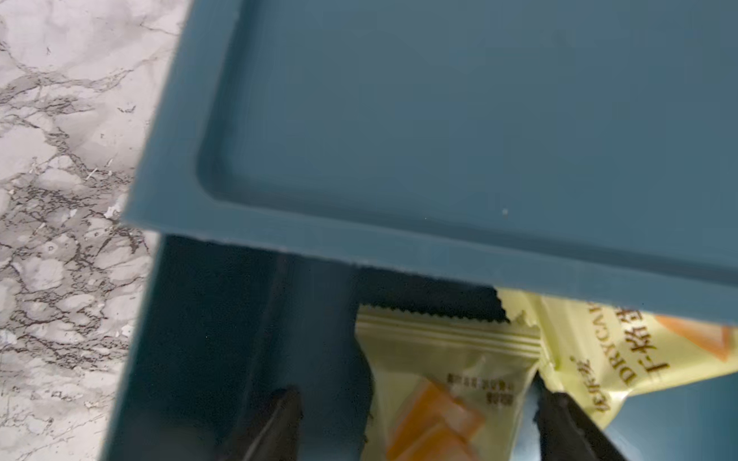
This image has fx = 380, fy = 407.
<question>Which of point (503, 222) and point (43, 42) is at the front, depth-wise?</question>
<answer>point (503, 222)</answer>
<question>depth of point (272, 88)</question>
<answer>2.9 inches</answer>
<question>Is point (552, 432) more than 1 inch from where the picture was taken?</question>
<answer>yes</answer>
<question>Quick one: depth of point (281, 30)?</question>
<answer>3.0 inches</answer>
